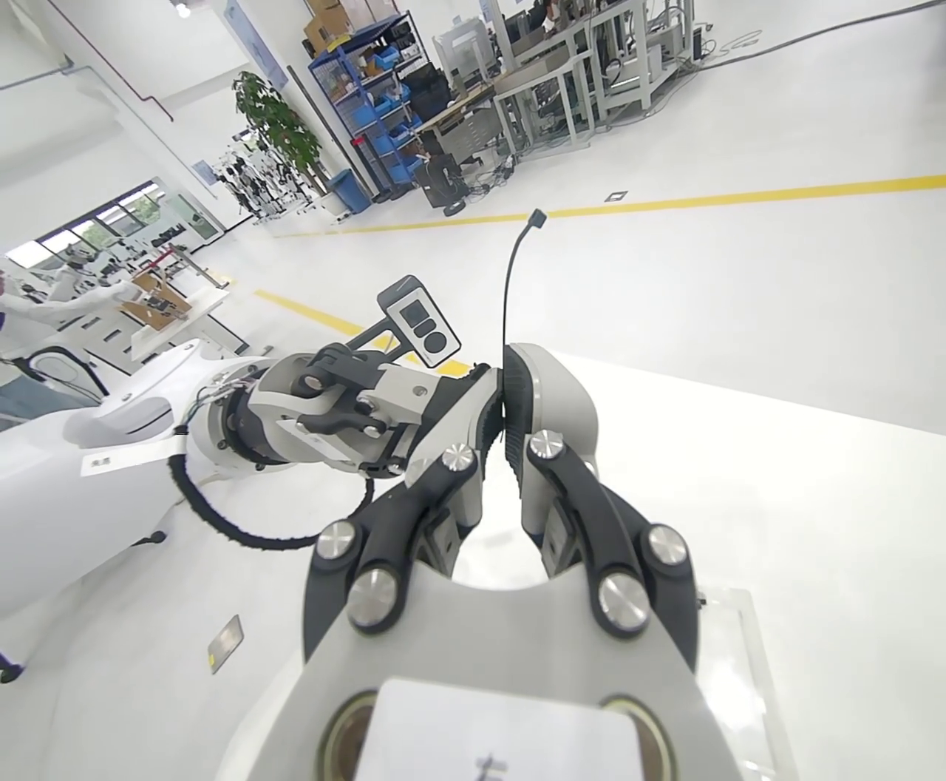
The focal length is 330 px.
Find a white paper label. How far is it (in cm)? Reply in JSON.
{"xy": [429, 731], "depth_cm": 4.5}
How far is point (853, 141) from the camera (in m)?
1.677
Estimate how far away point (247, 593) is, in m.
1.307
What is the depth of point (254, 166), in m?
5.340
